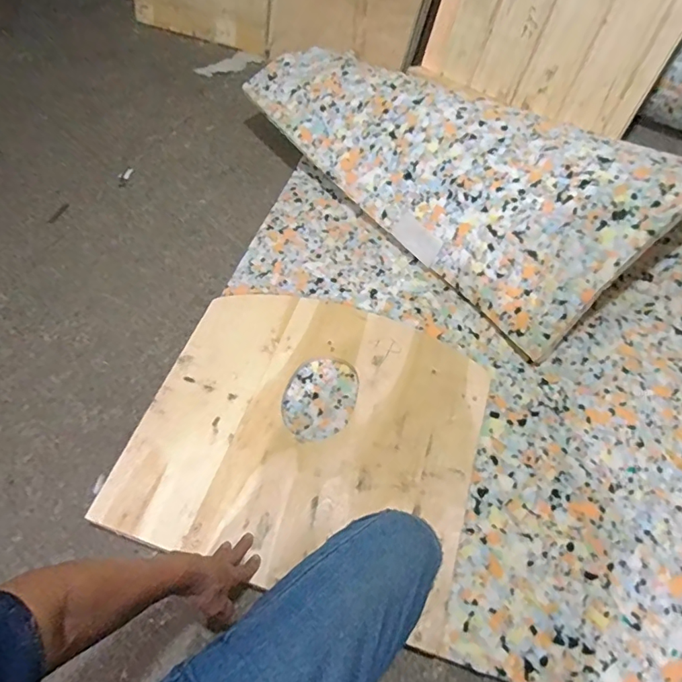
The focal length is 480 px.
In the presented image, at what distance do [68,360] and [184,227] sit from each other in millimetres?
422

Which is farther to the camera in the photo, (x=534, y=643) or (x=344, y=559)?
(x=534, y=643)

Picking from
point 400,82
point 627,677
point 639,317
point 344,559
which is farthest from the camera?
point 400,82

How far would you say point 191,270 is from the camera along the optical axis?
112.0cm

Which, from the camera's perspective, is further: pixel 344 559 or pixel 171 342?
pixel 171 342

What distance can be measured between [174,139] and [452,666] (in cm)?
147.5

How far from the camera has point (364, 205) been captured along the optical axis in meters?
1.10

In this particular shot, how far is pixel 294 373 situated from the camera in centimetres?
90.7

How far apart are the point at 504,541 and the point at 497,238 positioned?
21.75 inches

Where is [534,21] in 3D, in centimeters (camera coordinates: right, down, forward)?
(45.0, -74.2, 110.7)

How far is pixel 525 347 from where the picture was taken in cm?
90.0

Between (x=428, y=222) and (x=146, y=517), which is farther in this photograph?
(x=428, y=222)

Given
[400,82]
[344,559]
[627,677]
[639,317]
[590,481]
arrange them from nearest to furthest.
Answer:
[344,559]
[627,677]
[590,481]
[639,317]
[400,82]

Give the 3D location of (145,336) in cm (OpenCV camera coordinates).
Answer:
(-41.5, -0.9, 101.1)

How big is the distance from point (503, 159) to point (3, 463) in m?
1.11

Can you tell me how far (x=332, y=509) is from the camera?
768 mm

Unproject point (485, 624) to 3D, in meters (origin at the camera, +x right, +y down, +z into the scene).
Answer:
(0.209, 0.410, 0.689)

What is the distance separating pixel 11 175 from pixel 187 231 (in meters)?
0.66

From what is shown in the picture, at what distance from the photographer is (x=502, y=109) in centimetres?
102.4

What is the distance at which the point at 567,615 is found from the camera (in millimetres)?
695

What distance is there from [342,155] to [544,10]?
1.841 feet

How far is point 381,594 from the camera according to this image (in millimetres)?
560

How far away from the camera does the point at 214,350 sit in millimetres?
936
